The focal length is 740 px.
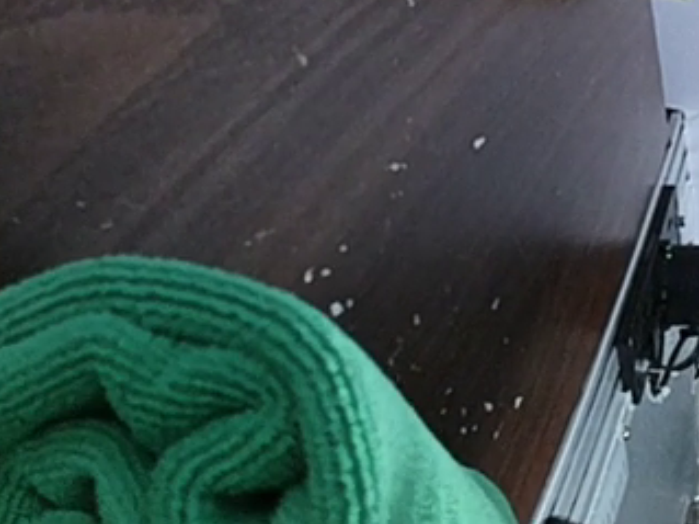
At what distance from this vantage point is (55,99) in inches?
4.88

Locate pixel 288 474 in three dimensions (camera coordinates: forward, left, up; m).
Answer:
(0.086, 0.008, -0.025)

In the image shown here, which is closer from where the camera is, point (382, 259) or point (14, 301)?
point (14, 301)

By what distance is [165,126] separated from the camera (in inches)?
5.75

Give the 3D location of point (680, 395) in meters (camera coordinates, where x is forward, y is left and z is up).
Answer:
(0.676, -0.325, -0.139)

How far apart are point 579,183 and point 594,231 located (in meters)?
0.041

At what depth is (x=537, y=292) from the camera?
32.9 cm

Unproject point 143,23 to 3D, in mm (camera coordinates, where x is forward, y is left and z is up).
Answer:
(139, 42, 46)

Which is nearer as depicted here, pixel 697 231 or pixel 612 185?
pixel 612 185

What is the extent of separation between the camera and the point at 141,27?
138mm

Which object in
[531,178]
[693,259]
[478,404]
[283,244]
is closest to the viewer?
[283,244]

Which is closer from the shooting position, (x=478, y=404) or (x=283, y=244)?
(x=283, y=244)

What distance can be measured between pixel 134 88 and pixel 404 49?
0.107m

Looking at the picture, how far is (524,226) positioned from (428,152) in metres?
0.093

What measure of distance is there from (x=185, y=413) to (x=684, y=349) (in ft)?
1.680

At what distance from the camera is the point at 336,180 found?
0.645 ft

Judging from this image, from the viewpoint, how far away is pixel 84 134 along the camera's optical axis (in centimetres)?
13.0

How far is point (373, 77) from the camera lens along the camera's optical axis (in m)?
0.209

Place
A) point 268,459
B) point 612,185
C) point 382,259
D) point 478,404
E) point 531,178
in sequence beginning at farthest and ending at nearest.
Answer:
point 612,185 > point 531,178 > point 478,404 > point 382,259 > point 268,459

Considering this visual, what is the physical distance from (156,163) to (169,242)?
16 millimetres

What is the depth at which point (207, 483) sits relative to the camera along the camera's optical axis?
0.086 meters

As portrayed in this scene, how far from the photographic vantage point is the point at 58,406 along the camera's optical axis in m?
0.096

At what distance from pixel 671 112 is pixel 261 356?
66.3 centimetres
